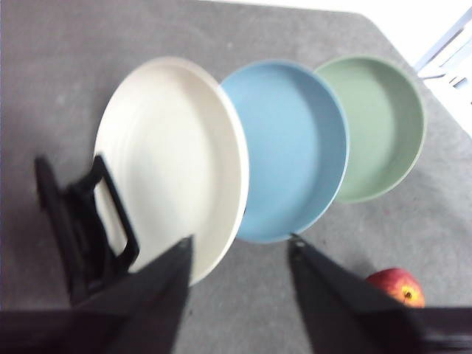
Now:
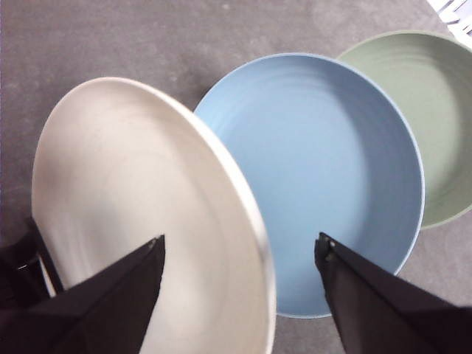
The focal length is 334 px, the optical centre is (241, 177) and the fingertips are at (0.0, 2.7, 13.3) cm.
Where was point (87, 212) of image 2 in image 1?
[133, 159]
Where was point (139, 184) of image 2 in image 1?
[171, 135]
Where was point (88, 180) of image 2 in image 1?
[138, 135]
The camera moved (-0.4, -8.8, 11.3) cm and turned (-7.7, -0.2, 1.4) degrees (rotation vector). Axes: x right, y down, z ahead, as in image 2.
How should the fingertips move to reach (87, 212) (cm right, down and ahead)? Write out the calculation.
Same point in image 1: (133, 159)
Lens distortion: small
With the camera's turn undone = (133, 159) rotated by (7.7, 0.2, -1.4) degrees = (132, 116)
Disparity in y = 116 - 212 = -96 px
Pixels from centre = 116 - 177 = -61 px
Depth = (focal length * move down - pixels from centre * move ahead) / disparity = (334 * (-8.8) - (-61) * 11.3) / (-96) = (-2939.2 - (-689.3)) / (-96) = -2249.9 / (-96) = 23.4 cm
Right of the camera = (x - centre x) * depth / focal length = (87 - 241) * 23.4 / 334 = -10.8 cm
Down from the camera = (y - centre y) * depth / focal length = (212 - 177) * 23.4 / 334 = 2.5 cm
From the fingertips = (right, down, depth) - fingertips = (-10.8, 2.5, 23.4) - (0.0, 2.7, 13.3) = (-10.8, -0.2, 10.1) cm
Would the fingertips close on that exact spot? no
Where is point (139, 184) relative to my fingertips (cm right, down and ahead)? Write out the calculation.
Same point in image 1: (171, 135)
Lens distortion: small
With the camera's turn undone = (171, 135) rotated by (7.7, 0.2, -1.4) degrees = (169, 90)
Disparity in y = 90 - 184 = -94 px
Pixels from centre = 90 - 177 = -87 px
Depth = (focal length * move down - pixels from centre * move ahead) / disparity = (334 * (-8.8) - (-87) * 11.3) / (-94) = (-2939.2 - (-983.1)) / (-94) = -1956.1 / (-94) = 20.8 cm
Right of the camera = (x - centre x) * depth / focal length = (139 - 241) * 20.8 / 334 = -6.4 cm
Down from the camera = (y - centre y) * depth / focal length = (184 - 177) * 20.8 / 334 = 0.4 cm
From the fingertips = (right, down, depth) - fingertips = (-6.4, 0.4, 20.8) - (0.0, 2.7, 13.3) = (-6.4, -2.3, 7.5) cm
Would the fingertips close on that exact spot? no
